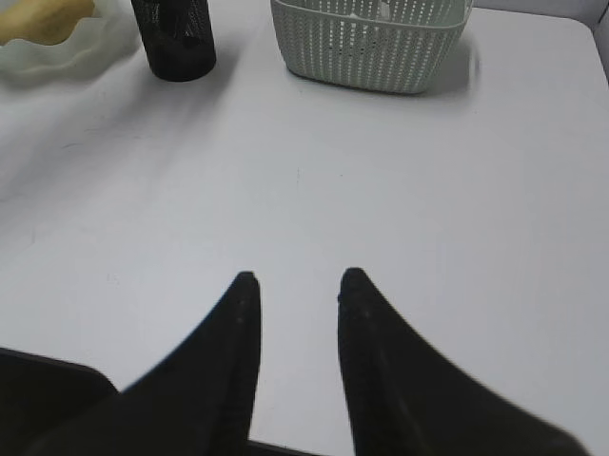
- Depth ordering question: the spot at pixel [553, 207] in front of the plate near [57, 47] relative to the camera?
- yes
- Q: distance between the plate near [57, 47] and the pen holder near [176, 38]?
- 13.2 cm
- What's the camera's distance to the pen holder near [176, 38]?
- 47.8 cm
- Is the spot at pixel [582, 370] more remote from the camera than the spot at pixel [416, 363]?
- yes
- Is the spot at pixel [300, 422] farther from the camera than the spot at pixel [554, 102], or is it the other way around?
- the spot at pixel [554, 102]
- is the spot at pixel [373, 323] nearer to camera compared to the spot at pixel [51, 210]
- yes
